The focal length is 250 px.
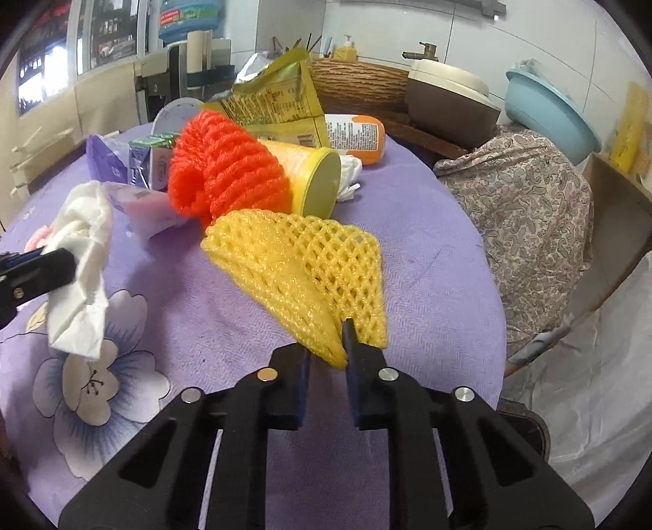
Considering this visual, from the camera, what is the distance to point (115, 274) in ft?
0.478

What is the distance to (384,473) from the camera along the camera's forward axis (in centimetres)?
8.6

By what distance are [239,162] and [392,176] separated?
7.38 inches

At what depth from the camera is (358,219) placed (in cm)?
20.8

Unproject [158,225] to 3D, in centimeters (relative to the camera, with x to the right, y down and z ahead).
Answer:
(-11.6, -2.6, 14.3)

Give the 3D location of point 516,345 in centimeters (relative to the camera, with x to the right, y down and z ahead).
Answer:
(63.2, 27.2, 62.2)

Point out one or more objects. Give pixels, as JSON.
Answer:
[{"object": "yellow foam net", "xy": [302, 269]}]

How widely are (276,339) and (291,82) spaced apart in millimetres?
160

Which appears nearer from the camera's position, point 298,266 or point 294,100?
point 298,266

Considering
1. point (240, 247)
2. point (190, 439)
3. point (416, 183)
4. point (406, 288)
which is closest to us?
point (190, 439)

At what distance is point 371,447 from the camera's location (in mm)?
96

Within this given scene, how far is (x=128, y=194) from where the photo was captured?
0.374 ft

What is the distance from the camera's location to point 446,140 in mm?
494

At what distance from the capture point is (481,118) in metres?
0.413

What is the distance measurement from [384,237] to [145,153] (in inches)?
8.46

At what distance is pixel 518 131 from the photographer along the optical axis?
1.379ft

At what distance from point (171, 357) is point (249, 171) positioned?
0.113 metres
